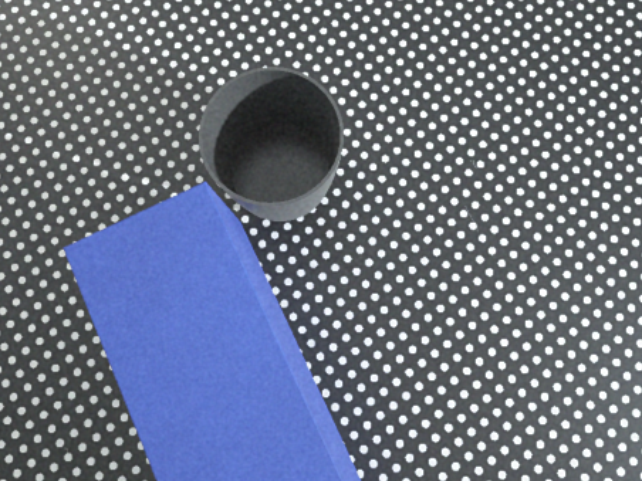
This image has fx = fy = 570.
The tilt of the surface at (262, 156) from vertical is 90 deg.
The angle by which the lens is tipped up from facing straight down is 7 deg.
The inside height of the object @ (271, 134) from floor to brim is 7.8 cm.
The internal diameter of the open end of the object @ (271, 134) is 7.4 cm.
